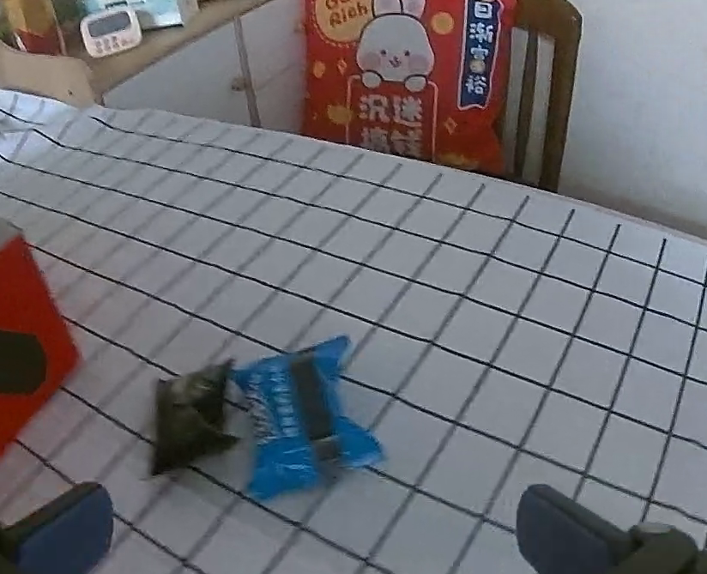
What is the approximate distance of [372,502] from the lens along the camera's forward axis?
30.8 centimetres

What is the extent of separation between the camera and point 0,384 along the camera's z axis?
0.473 ft

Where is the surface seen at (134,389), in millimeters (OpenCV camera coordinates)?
(-135, 62, 376)

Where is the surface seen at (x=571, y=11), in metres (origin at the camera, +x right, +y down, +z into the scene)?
(0.332, -0.422, 0.870)

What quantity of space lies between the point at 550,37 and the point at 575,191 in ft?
1.066

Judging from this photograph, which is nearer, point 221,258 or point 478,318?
point 478,318

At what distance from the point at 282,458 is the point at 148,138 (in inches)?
17.62

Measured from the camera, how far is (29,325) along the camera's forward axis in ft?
1.143

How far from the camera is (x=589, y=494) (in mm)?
299

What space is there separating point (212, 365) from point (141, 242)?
18.5 cm

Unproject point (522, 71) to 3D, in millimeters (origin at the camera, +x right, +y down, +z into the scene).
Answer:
(277, -356, 985)

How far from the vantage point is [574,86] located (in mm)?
1029

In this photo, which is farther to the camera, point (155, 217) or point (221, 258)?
point (155, 217)

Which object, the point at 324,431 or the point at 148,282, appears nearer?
the point at 324,431

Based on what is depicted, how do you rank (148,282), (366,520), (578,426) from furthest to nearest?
1. (148,282)
2. (578,426)
3. (366,520)

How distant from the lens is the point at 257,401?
0.322 m

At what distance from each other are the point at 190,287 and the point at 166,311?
1.03 inches

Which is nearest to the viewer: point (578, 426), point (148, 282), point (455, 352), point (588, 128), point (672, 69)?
point (578, 426)

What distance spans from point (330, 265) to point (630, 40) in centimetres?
77.8

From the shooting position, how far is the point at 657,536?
82 millimetres

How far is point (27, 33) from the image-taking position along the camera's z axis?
0.727 meters

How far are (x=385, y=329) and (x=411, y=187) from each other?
6.37 inches

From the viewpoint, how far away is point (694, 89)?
91.6 cm
